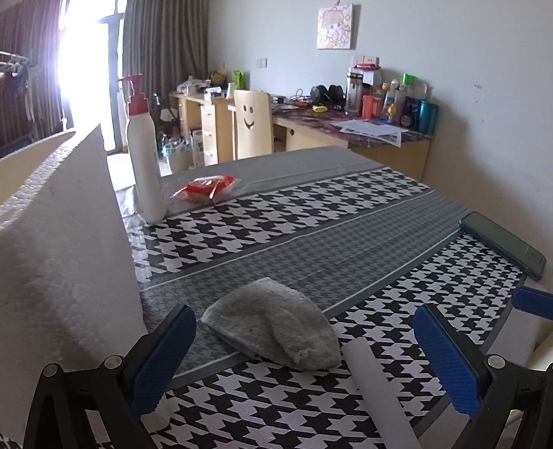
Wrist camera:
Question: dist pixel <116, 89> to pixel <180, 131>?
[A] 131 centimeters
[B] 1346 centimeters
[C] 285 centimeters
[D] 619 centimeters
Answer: A

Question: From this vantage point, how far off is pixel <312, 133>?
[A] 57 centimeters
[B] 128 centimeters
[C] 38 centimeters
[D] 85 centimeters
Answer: D

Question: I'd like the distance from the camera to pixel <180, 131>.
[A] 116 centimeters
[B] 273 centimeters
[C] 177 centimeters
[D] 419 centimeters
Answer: B

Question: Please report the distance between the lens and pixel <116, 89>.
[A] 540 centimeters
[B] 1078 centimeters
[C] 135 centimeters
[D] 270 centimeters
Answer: D

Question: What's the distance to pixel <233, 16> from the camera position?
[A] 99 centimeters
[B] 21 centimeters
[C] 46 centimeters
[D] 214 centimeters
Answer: D

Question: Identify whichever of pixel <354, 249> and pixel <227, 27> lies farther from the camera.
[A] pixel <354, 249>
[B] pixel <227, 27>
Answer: B

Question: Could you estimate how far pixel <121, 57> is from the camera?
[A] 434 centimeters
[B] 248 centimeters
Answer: B

